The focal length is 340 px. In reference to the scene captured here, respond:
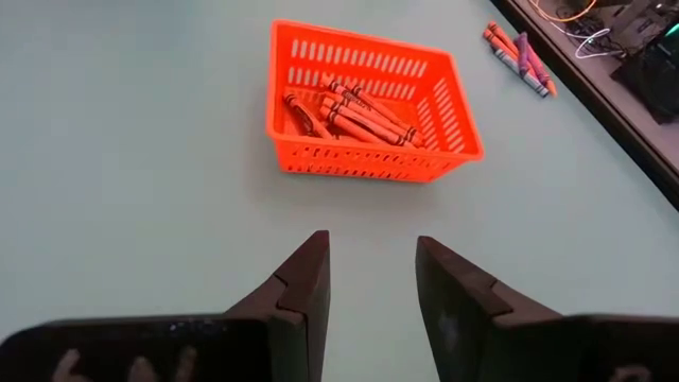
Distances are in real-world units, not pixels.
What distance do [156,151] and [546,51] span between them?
17.77 inches

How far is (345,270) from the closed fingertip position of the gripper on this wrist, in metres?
0.127

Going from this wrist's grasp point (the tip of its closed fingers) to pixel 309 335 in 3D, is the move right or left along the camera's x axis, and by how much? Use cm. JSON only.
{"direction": "left", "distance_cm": 1.8}

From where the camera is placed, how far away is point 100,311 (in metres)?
0.183

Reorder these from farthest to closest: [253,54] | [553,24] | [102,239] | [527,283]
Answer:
[553,24]
[253,54]
[527,283]
[102,239]

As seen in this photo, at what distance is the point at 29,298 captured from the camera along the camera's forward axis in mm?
178

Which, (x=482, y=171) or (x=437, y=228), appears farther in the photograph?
(x=482, y=171)

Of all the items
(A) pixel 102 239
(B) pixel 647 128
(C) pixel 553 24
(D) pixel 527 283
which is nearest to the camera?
(A) pixel 102 239

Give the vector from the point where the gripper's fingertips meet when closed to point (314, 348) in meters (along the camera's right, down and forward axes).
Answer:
(-0.017, 0.017, -0.030)

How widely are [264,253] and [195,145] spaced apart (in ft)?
0.312

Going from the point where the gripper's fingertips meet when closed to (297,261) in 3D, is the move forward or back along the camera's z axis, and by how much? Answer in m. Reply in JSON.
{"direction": "back", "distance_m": 0.024}

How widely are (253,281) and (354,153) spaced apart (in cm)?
10.4

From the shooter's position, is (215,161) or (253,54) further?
(253,54)

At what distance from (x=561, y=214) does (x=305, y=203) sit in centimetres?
23.2

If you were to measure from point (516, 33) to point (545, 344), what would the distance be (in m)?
0.504

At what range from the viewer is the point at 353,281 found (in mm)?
229

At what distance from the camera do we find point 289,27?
0.256m

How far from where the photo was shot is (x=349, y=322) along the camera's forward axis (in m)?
0.215

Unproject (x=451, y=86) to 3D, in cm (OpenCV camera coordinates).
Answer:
(8.7, -8.5, 27.9)

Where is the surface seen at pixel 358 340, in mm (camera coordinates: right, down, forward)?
(9, 90, 211)

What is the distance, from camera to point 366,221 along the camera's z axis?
254 mm

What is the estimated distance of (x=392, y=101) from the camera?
319mm

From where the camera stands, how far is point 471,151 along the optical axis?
248 millimetres

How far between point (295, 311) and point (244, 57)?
0.951 ft

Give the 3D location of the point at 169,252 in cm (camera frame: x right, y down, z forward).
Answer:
(-10.5, 3.6, 20.8)

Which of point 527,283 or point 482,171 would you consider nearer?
point 527,283

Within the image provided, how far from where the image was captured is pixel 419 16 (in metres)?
0.410
